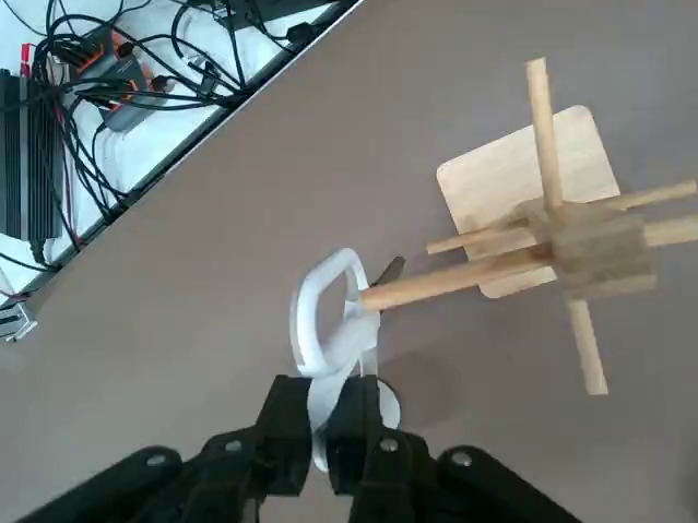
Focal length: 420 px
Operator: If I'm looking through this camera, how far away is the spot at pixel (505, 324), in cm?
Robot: It's roughly 47.6 cm from the lens.
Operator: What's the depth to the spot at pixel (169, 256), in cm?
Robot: 62.4 cm, roughly.
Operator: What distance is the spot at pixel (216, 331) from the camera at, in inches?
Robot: 24.3 in from the camera.
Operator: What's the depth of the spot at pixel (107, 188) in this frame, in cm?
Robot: Estimated at 64.1 cm.
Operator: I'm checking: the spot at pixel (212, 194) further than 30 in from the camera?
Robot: no
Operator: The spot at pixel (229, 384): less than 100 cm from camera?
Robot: yes
